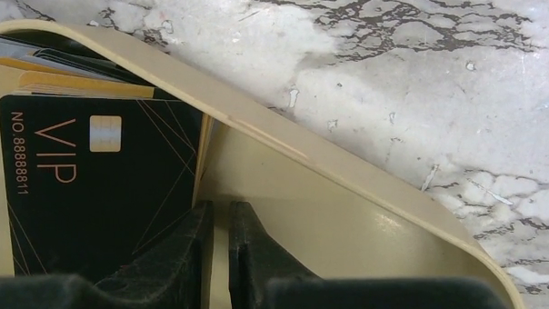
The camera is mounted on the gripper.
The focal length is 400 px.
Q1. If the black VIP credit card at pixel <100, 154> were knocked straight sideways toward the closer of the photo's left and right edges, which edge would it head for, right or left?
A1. left

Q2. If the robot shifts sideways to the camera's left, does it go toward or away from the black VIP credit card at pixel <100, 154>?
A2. toward

